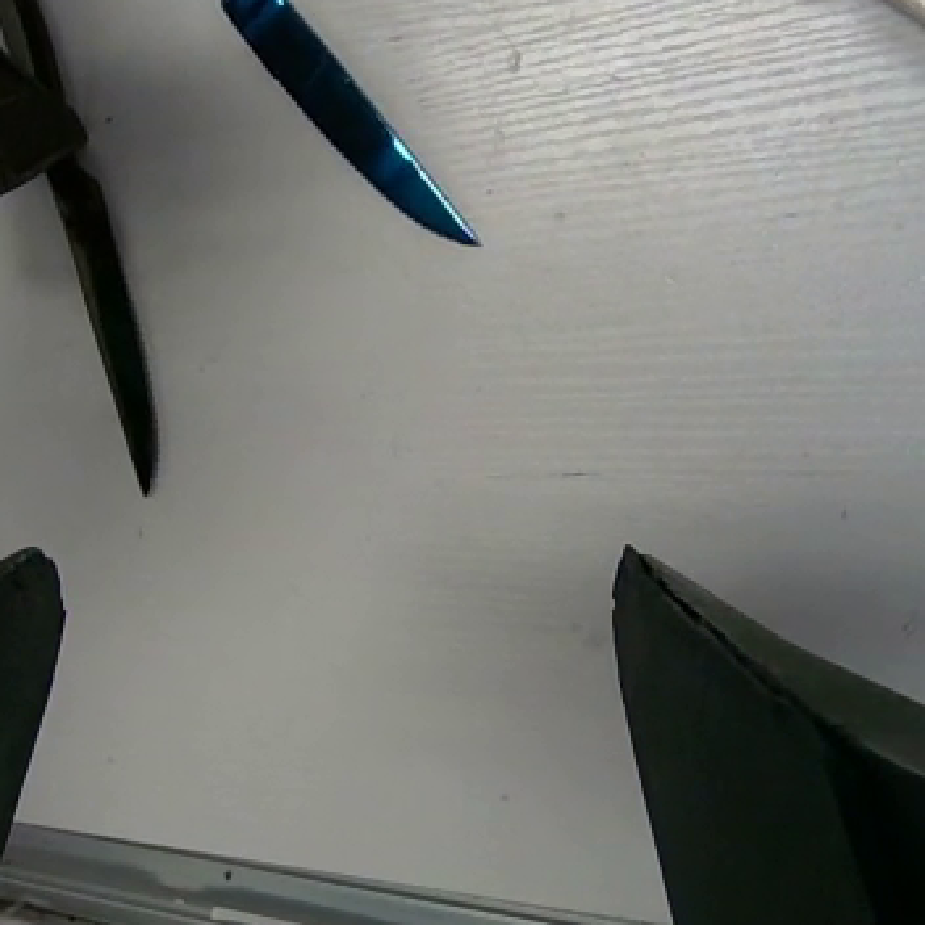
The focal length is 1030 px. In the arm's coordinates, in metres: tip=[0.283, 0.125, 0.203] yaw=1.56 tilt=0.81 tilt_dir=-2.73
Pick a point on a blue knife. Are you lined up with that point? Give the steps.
Blue knife: pixel (282, 38)
Spot straight below the gripper: (606, 420)
Error right in the image: about -0.108 m
Error up in the image: about 0.122 m
Image right, in the arm's axes = (cos(yaw), sin(yaw)) = (cos(1.56), sin(1.56)) = (0.011, 1.000)
Image up, in the arm's axes = (-sin(yaw), cos(yaw)) = (-1.000, 0.011)
Move = error right * image right + error up * image up = -0.108 * (0.011, 1.000) + 0.122 * (-1.000, 0.011) = (-0.123, -0.107) m
Goal = tip + move = (0.283, 0.125) + (-0.123, -0.107) = (0.160, 0.018) m
Distance to move = sqrt((-0.123)^2 + (-0.107)^2) = 0.163 m
Lined up (within 0.02 m)? 0.163 >= 0.02, so no
